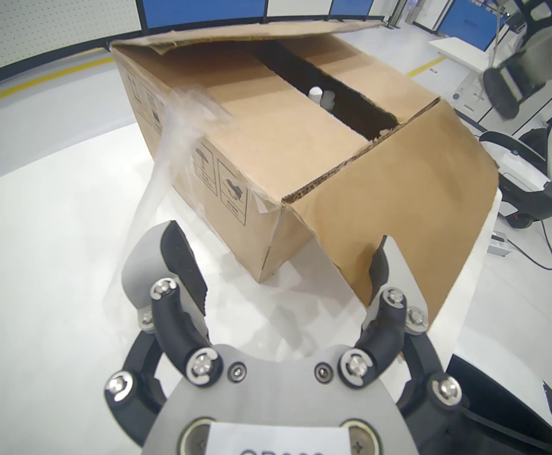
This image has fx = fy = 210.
In this picture, how far from the camera is the spot at pixel (173, 163)? Use m. Leave out the unit.
0.148
Straight-line distance, the spot at pixel (335, 360) to the spot at pixel (70, 190)? Use m. Leave out the unit.
0.381
So how far away from us is the spot at pixel (70, 190) in this picture? Use m. Leave out the unit.
0.266
